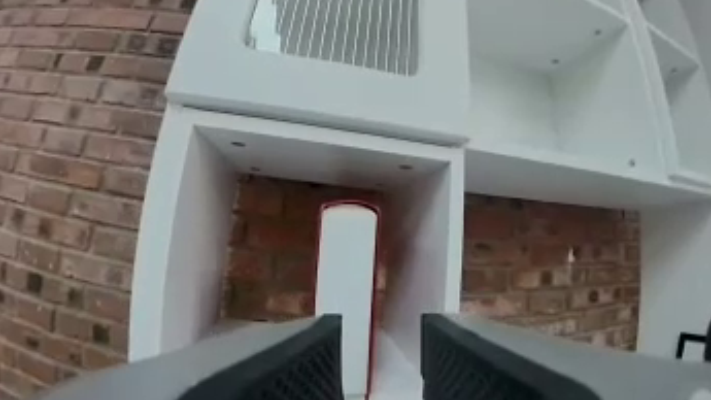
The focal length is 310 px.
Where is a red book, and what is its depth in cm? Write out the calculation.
Pixel: (345, 291)
Opposite edges: (316, 305), (374, 307)
Size in pixels = √((374 - 316)² + (307 - 305)²) = 58 px
True size ≈ 4.7 cm
Distance = focal length · true size / size in pixels = 310 · 4.7 / 58 = 25.1 cm
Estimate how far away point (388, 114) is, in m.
0.294
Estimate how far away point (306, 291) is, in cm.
52.8
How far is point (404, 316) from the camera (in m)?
0.365
